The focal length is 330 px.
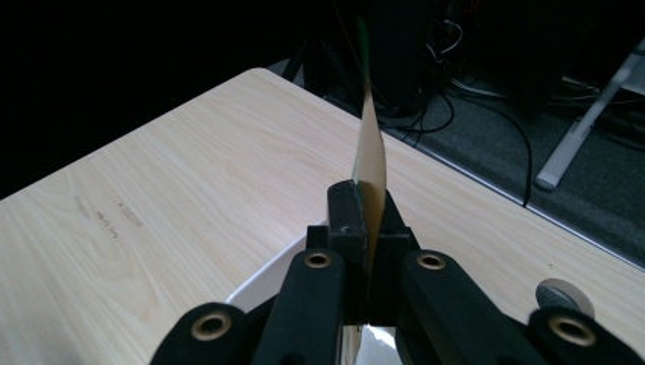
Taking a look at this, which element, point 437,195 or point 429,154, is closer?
point 437,195

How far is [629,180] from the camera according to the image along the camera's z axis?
1.213 m

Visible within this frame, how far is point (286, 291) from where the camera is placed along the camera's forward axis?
6.1 cm

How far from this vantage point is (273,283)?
25.3 centimetres

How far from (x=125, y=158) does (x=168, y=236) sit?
154mm

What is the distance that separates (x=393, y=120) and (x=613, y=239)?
34.79 inches

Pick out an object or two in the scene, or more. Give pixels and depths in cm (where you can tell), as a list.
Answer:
- white tray [266, 286]: 24.9 cm
- packet [371, 160]

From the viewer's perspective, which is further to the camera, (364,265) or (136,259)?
(136,259)

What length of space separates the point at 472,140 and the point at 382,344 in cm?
127.9

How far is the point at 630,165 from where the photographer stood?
125.8 centimetres

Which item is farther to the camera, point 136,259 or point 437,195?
point 437,195

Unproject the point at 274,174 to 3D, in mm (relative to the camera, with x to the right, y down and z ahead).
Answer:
(-60, -10, 419)

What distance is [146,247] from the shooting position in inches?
14.07

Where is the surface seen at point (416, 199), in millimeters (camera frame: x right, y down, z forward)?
(110, 21, 389)

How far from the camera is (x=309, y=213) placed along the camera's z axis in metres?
0.379

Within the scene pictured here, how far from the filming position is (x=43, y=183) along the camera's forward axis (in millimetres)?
419

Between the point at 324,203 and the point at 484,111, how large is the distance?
1374mm

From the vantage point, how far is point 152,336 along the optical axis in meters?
0.299
